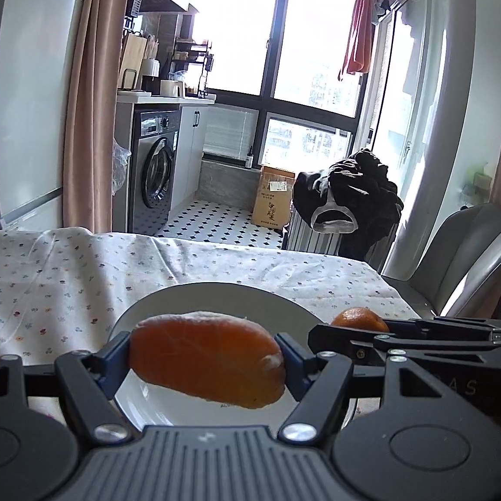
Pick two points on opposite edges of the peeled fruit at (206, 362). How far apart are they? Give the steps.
True span ≈ 3.5 cm
Edge pixels: (199, 397), (217, 313)
Span in the image = √((217 - 199)² + (397 - 313)²) = 86 px
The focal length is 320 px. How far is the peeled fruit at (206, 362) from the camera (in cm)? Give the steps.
Depth = focal length · true span / span in the image = 320 · 3.5 / 86 = 13.0 cm
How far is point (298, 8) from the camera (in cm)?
196.5
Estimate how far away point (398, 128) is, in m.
1.532
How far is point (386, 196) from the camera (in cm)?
105.2
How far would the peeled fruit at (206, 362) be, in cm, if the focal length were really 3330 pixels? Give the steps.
Depth = focal length · true span / span in the image = 3330 · 3.5 / 86 = 135.5 cm
